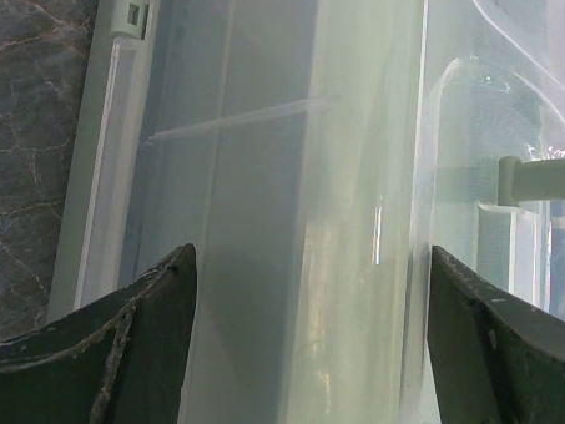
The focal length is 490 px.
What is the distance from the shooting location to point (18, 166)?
265mm

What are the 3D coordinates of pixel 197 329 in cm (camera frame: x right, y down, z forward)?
(-2.5, 3.4, 14.6)

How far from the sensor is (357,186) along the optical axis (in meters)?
0.136

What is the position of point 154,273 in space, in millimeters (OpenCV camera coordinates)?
(-31, 15, 122)

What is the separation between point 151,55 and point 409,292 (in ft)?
0.477

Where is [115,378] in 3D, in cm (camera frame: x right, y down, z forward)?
(-2.8, 2.8, 8.6)

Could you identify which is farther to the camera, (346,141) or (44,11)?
(44,11)

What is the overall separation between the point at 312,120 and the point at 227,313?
59mm

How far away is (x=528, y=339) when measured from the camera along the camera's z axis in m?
0.076

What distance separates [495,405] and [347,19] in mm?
110

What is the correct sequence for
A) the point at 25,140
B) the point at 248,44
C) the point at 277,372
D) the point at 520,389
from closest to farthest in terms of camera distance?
1. the point at 520,389
2. the point at 277,372
3. the point at 248,44
4. the point at 25,140

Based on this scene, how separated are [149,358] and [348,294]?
0.174 feet

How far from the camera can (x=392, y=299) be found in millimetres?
136

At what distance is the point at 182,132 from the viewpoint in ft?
0.586

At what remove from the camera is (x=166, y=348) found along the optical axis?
0.113 m

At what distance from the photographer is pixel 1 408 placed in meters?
0.056

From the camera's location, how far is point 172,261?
13.1 cm

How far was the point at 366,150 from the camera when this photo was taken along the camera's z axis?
139 mm

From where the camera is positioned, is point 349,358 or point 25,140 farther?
point 25,140

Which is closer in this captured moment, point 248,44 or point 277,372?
point 277,372

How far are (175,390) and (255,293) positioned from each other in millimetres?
31

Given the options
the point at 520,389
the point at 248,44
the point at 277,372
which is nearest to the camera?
the point at 520,389

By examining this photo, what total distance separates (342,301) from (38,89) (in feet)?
0.738
